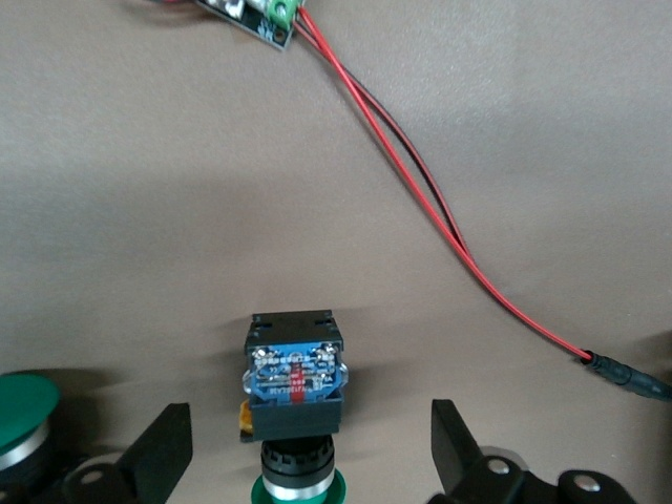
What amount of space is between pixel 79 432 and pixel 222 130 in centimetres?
13.6

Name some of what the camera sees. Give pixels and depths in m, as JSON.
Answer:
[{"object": "green-capped button", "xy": [295, 383], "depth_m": 0.146}]

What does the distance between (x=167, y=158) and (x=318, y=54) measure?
65 millimetres

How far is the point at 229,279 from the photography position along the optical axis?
16.0cm

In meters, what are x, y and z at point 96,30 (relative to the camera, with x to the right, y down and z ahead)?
(-0.079, -0.073, 0.131)

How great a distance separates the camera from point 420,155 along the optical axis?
15.9cm

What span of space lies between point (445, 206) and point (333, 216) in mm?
46

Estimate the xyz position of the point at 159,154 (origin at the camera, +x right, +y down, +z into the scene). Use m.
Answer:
(-0.064, -0.036, 0.144)

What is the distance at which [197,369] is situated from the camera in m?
0.167

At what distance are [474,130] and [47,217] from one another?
0.530 ft

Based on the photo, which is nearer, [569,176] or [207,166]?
[207,166]

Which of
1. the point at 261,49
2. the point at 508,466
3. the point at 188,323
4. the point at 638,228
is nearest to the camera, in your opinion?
the point at 508,466

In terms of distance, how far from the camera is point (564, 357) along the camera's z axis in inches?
7.68

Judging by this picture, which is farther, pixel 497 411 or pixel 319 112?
pixel 497 411

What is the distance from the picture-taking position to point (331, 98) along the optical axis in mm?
148

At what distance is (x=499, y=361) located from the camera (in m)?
0.189

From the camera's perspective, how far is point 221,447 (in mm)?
179

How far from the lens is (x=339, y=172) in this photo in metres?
0.156
